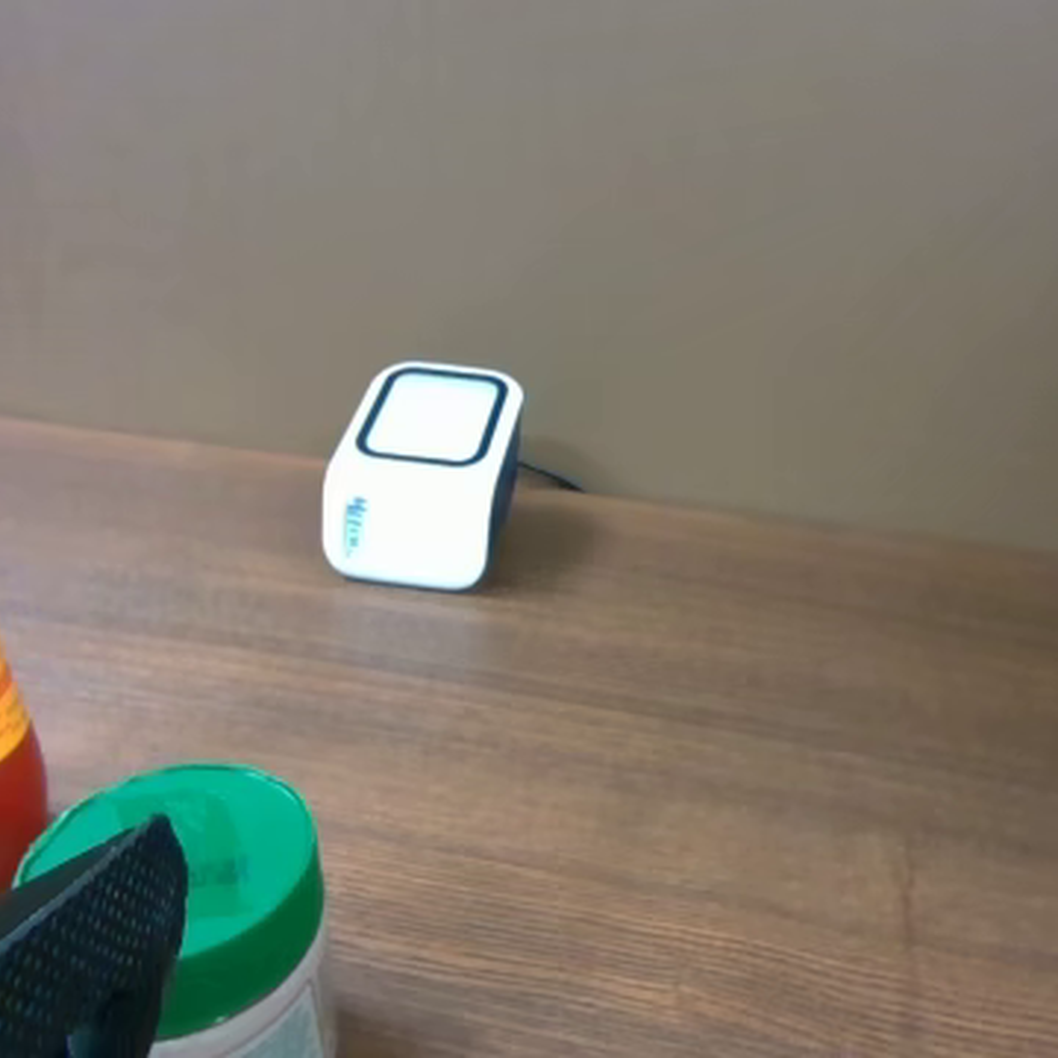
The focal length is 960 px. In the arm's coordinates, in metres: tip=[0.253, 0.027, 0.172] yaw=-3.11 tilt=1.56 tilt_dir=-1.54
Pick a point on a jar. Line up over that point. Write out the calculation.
Jar: pixel (245, 1000)
Spot straight below the gripper: below the picture
Gap right in the picture ≈ -0.074 m
Gap up in the picture ≈ 0.068 m
Picture right, in the arm's axes = (cos(yaw), sin(yaw)) = (cos(-3.11), sin(-3.11)) = (-1.000, -0.032)
Picture up, in the arm's axes = (-sin(yaw), cos(yaw)) = (0.032, -1.000)
Move = gap right × picture right + gap up × picture up = -0.074 × (-1.000, -0.032) + 0.068 × (0.032, -1.000) = (0.076, -0.066) m
Target = tip + move = (0.253, 0.027) + (0.076, -0.066) = (0.329, -0.039) m
Length of the move = √(0.076² + (-0.066)²) = 0.101 m
Already lined up (within 0.02 m)? 0.101 ≥ 0.02, so no
